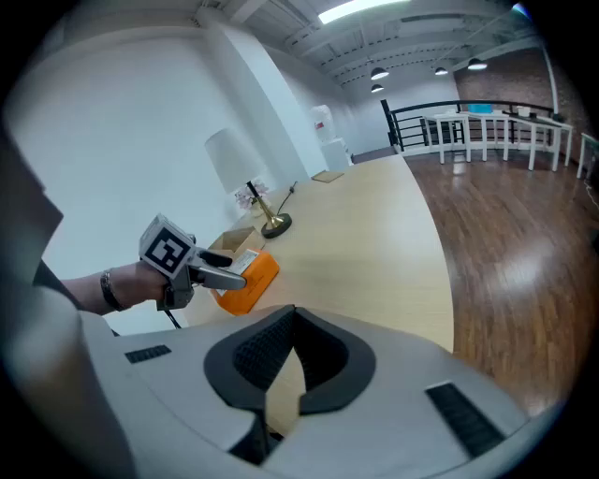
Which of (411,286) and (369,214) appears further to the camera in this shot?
(369,214)

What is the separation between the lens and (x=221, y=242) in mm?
543

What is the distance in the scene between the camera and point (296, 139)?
1140 mm

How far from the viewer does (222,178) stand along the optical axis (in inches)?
14.78

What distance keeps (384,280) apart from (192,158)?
108.5cm

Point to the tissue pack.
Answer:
(248, 276)

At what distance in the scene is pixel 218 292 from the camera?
0.26m

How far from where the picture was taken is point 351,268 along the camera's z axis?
10.44 inches

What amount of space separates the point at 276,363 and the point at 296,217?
494 mm

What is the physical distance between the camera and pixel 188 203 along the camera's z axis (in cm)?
68.3

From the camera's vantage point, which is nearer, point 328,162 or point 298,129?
point 298,129

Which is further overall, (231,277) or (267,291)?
(267,291)

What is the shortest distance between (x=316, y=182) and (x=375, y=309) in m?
0.71

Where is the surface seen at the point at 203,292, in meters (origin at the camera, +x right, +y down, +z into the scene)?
(-0.348, 0.197, 0.433)

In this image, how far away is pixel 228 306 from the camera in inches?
9.97

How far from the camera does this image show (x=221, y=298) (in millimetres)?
246

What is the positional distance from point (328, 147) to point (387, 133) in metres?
4.12

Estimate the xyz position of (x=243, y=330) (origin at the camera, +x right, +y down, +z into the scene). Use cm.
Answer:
(-3.2, 5.2, 6.8)
